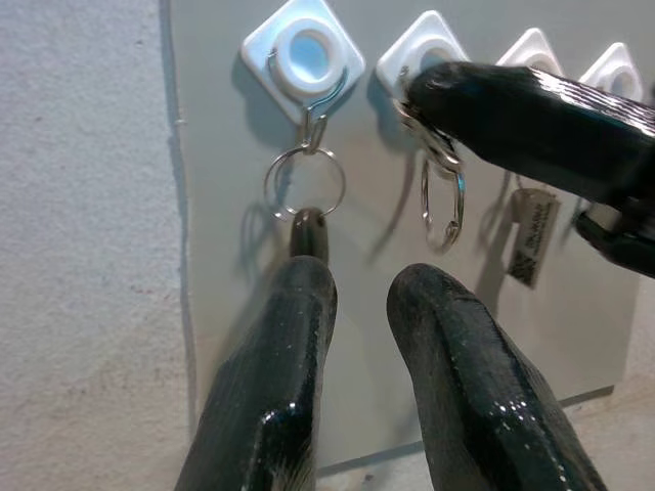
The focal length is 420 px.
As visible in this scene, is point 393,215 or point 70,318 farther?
point 393,215

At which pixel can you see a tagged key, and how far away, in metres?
[532,236], 0.207 metres

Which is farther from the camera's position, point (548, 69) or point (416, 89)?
point (548, 69)

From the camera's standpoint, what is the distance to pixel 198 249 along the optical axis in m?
0.16

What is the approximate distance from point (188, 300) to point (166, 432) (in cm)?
5.8

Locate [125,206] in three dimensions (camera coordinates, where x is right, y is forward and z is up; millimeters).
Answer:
(-73, 147, 14)

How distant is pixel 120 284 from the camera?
0.15 meters

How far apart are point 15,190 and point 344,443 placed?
174 millimetres

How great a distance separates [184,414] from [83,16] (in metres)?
0.15

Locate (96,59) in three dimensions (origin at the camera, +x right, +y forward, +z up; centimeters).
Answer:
(-7.6, 13.5, 6.0)

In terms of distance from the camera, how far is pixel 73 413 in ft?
0.51

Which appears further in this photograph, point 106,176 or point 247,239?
point 247,239

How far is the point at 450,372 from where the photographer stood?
0.210 ft

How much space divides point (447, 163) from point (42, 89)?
0.435 feet

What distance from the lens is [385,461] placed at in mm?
219

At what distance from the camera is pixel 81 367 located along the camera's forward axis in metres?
0.15

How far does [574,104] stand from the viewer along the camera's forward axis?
0.12 metres

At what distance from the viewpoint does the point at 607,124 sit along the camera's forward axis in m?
0.12
